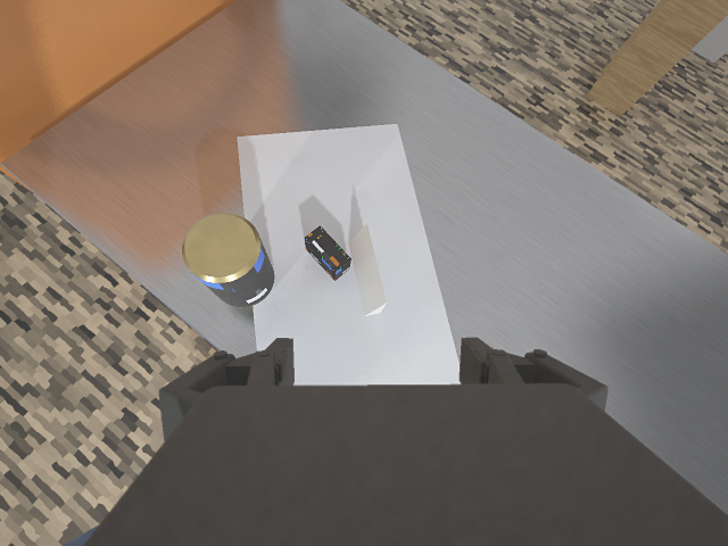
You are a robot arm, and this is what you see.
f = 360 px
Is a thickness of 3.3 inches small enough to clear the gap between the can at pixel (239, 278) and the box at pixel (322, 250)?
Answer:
No.
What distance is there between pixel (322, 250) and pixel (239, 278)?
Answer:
About 4.6 inches.
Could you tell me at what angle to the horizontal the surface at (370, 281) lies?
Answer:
About 69°.
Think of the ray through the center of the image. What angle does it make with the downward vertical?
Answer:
About 20°.
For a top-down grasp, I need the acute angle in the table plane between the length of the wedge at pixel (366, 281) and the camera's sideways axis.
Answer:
About 78°.
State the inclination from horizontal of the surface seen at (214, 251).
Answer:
About 0°.
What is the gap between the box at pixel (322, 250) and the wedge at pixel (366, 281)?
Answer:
About 0.2 inches.
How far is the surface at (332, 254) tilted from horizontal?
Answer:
About 0°.
